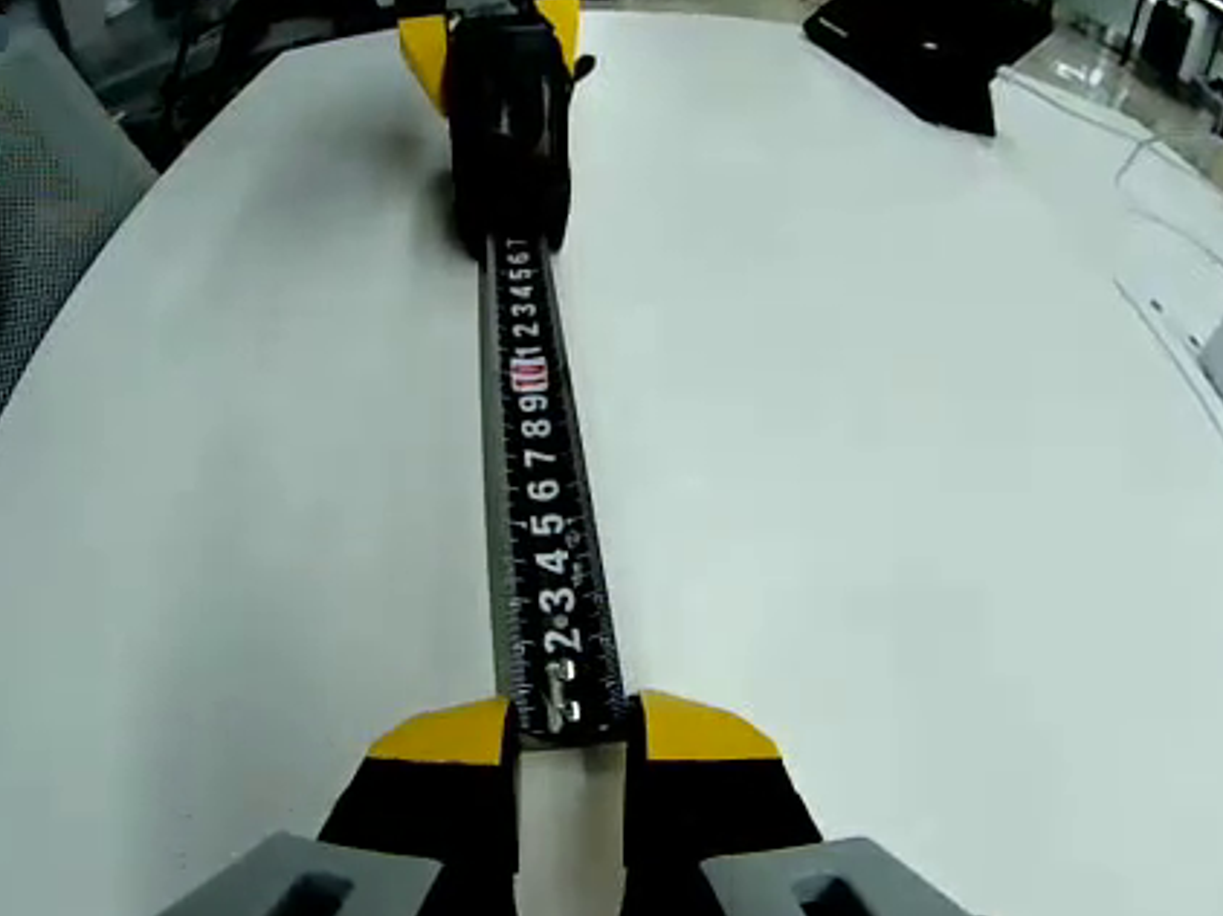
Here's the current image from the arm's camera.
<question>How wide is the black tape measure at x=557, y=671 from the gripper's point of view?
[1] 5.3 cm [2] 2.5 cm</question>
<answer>2</answer>
